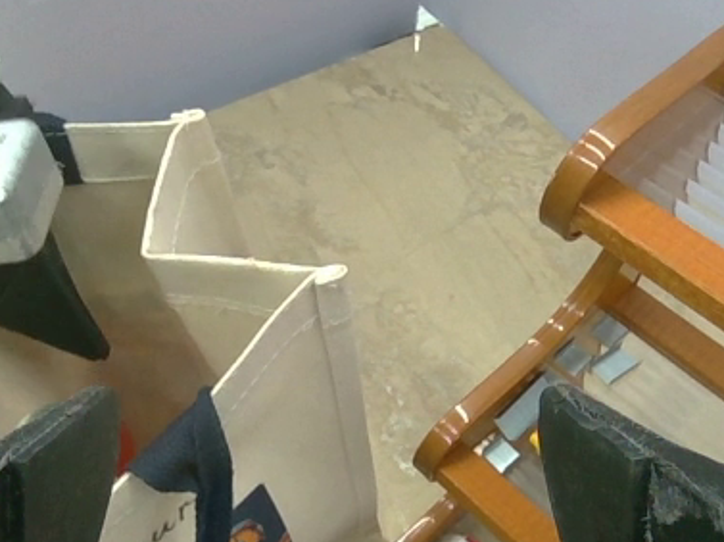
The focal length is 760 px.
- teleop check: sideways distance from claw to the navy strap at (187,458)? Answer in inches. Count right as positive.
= -1.7
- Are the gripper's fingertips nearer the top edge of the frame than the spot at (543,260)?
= no
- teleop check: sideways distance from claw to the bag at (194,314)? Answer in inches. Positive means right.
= -2.1
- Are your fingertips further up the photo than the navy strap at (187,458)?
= yes
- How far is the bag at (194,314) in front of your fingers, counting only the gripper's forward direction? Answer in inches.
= 4.1
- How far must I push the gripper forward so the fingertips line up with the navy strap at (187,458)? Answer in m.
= 0.026
